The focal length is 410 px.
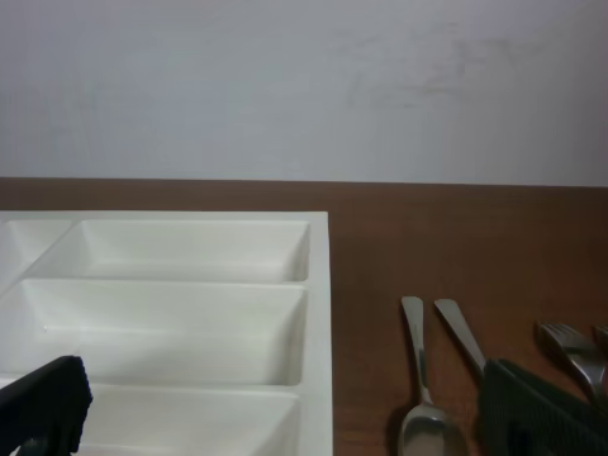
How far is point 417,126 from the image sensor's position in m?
0.576

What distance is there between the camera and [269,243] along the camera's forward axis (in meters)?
0.415

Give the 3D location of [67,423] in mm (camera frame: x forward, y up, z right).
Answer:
(84, -42, -50)

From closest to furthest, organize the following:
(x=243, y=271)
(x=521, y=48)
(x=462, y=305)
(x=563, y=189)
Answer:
(x=462, y=305) < (x=243, y=271) < (x=521, y=48) < (x=563, y=189)

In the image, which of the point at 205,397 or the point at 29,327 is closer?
the point at 205,397

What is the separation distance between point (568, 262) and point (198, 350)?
381 millimetres

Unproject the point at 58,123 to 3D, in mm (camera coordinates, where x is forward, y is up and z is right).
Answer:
(609, 162, -380)

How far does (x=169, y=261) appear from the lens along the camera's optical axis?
430mm

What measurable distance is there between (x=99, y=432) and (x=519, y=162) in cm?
59.1

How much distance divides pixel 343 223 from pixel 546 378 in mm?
265

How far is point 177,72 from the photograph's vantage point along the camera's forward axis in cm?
56.2

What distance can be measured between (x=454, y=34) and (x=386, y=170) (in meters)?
0.192

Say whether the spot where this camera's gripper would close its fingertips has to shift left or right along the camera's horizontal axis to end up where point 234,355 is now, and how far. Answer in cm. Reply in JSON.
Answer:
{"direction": "left", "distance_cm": 4.9}

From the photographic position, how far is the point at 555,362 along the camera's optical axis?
321 millimetres

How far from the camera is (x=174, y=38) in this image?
540 millimetres

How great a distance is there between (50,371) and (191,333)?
274mm

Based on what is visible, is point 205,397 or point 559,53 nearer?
point 205,397

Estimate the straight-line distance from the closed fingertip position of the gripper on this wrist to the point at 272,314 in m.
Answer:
0.239

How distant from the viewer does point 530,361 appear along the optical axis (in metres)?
0.322

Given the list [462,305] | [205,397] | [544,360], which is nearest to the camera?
[205,397]

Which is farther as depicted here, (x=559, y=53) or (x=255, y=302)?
(x=559, y=53)

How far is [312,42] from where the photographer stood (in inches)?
20.98

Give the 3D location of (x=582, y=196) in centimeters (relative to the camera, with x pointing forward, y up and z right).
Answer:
(57.7, 4.2, 37.6)

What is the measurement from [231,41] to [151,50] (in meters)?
0.113

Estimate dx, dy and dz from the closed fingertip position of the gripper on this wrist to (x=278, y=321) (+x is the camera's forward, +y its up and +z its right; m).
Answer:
(0.239, -0.041, -0.015)

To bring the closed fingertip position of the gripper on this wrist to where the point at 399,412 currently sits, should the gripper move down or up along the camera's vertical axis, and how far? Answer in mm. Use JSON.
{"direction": "down", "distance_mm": 90}

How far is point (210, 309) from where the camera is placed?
0.332 metres
